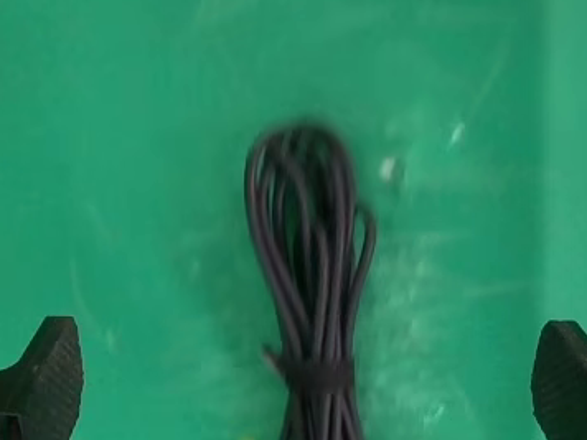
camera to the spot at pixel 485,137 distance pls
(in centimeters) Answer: 27.0
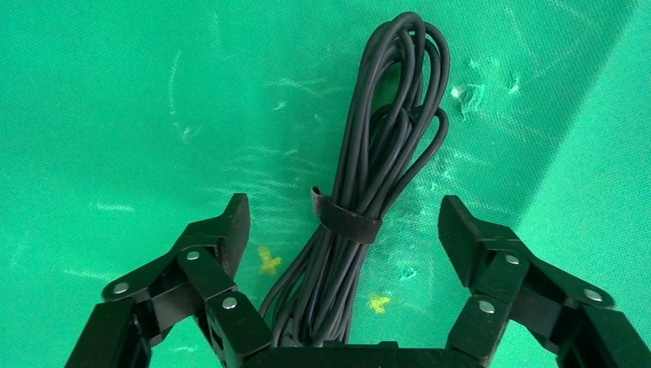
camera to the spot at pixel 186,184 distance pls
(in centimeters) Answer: 16.7
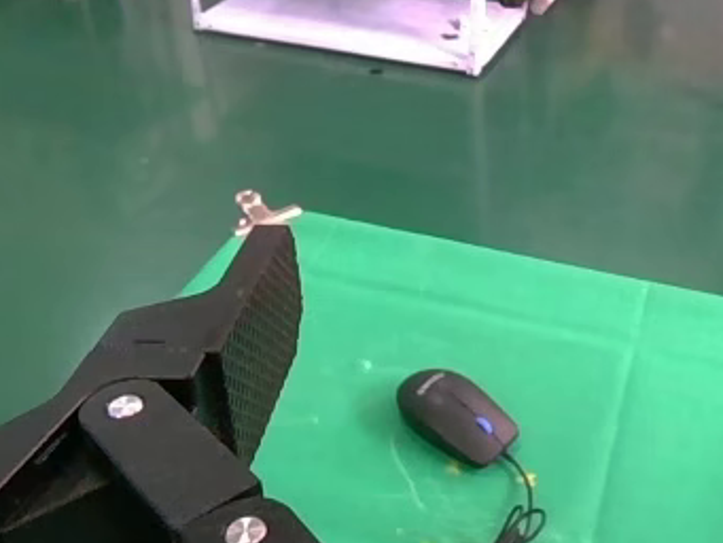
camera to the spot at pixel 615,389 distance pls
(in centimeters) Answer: 73.8
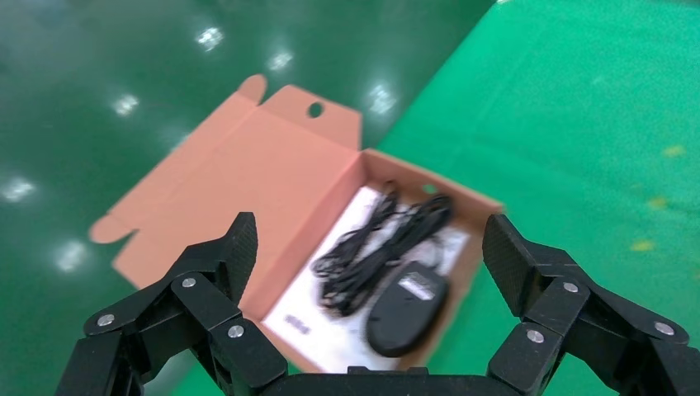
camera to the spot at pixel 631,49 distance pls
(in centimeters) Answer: 43.8
